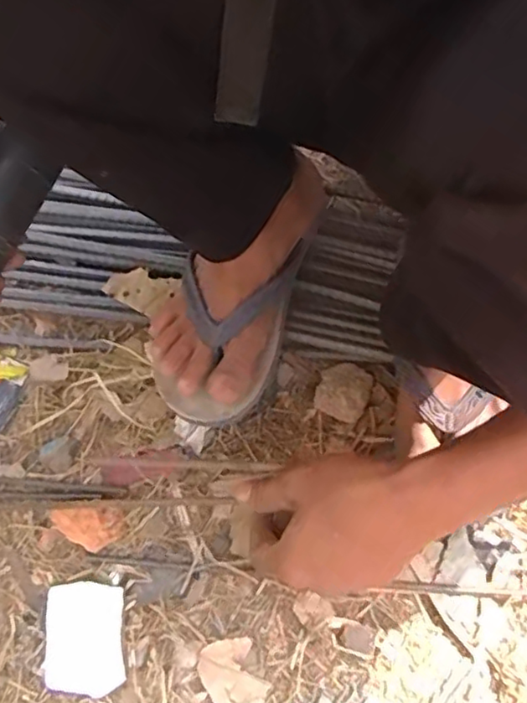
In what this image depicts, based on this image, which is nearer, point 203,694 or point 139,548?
point 203,694

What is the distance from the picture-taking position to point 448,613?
44.4 cm

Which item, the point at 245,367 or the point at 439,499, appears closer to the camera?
the point at 439,499

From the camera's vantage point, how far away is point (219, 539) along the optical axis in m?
0.488

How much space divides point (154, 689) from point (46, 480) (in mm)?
183

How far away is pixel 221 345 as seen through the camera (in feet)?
1.567

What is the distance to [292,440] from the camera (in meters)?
0.526

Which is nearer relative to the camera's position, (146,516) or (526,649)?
(526,649)

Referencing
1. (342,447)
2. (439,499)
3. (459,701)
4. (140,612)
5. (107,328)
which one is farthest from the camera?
(107,328)

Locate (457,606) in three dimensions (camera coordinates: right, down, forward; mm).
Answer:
(136, 179, 447)

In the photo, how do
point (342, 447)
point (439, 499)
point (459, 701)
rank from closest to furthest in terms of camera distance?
point (439, 499) → point (459, 701) → point (342, 447)

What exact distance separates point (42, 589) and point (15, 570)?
0.027 meters

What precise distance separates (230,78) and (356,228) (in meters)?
0.298

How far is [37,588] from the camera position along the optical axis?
0.482 meters

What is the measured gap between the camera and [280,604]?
1.525 ft

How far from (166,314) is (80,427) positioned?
128 millimetres

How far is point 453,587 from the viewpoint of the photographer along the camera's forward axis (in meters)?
0.454

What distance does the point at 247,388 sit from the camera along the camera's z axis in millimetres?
478

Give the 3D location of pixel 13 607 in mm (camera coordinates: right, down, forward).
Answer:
(-187, 191, 475)

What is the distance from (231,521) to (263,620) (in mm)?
75

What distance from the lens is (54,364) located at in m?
0.568

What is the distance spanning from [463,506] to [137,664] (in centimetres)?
26.9

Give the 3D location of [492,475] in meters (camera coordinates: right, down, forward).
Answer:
(0.116, 0.063, 0.321)
